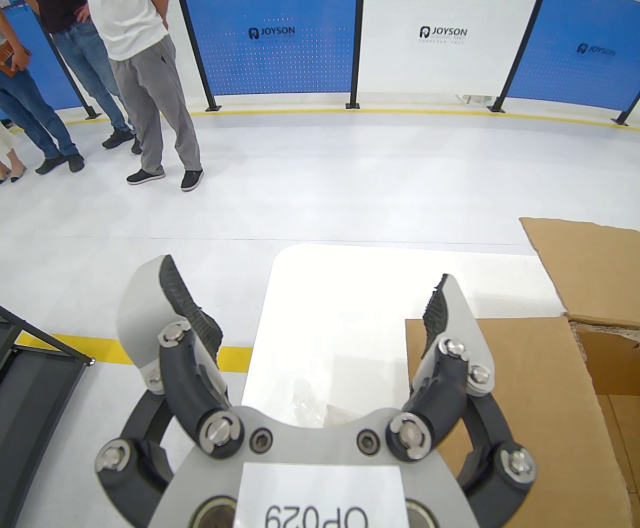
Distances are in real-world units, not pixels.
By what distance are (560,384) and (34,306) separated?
1776mm

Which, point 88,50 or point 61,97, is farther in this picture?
point 61,97

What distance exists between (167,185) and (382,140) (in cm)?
166.8

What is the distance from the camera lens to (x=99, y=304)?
109.0cm

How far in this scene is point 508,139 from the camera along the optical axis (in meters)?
2.10

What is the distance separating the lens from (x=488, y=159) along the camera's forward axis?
1.89 m

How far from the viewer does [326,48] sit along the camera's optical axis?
2.17 meters

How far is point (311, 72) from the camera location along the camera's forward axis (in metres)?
2.32

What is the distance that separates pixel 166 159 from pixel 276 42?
4.681 feet

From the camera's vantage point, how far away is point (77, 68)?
1.55 metres

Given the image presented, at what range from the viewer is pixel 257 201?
1.57 m

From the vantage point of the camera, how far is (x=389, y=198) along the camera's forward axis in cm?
158.0

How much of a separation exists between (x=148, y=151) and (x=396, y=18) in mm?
2209

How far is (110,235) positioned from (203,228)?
54.0cm

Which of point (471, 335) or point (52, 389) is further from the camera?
point (52, 389)

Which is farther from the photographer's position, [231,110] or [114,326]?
[231,110]

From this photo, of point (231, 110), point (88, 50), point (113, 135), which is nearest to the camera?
point (88, 50)

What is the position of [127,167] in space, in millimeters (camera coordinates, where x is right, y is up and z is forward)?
(-1479, 742, 1840)

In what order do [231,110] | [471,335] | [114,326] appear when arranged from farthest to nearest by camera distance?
[231,110]
[114,326]
[471,335]

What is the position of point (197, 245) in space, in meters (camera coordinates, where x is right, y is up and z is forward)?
(-0.660, 0.100, 1.337)

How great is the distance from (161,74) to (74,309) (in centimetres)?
122.2

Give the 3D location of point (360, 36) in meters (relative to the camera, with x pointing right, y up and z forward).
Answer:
(0.350, 1.949, 2.100)

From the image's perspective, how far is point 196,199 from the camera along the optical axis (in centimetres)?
158.8
